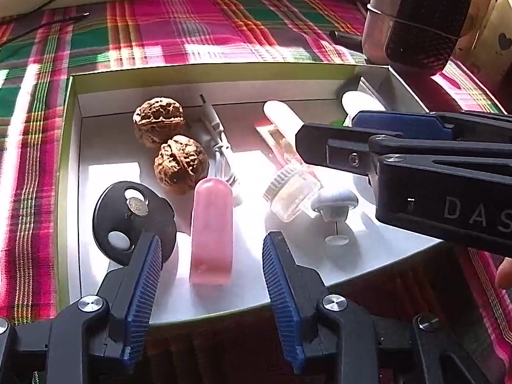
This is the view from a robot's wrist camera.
Query: Give me the width of the pink bar, please. Measure in cm. Round it.
Result: 2
